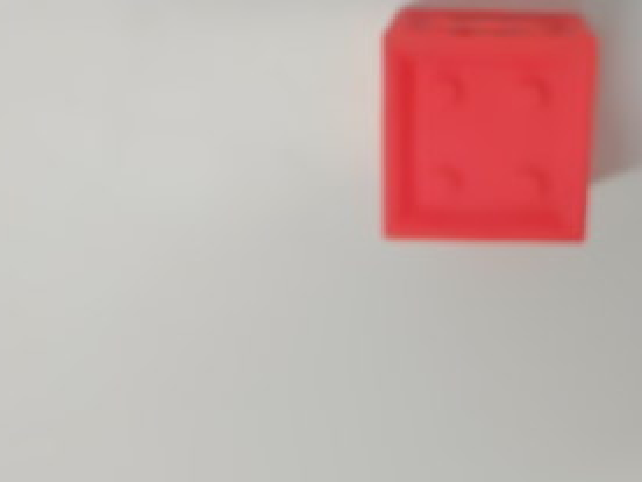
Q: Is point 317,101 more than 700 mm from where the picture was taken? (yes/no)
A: no
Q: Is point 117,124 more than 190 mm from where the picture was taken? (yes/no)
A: yes
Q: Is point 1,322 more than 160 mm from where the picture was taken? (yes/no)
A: yes
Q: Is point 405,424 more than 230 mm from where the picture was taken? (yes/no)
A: yes
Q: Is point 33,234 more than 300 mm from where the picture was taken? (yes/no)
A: yes
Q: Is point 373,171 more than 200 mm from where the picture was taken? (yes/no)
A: yes
